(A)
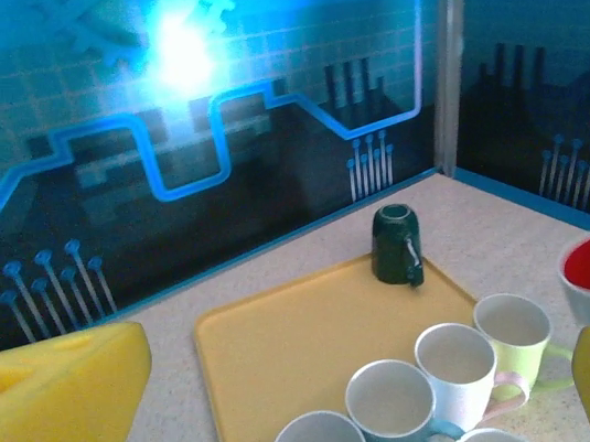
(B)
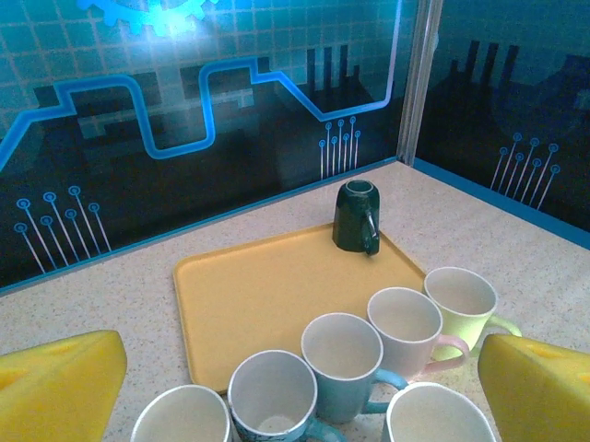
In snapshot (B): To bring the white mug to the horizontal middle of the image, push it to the right.
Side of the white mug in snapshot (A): right.
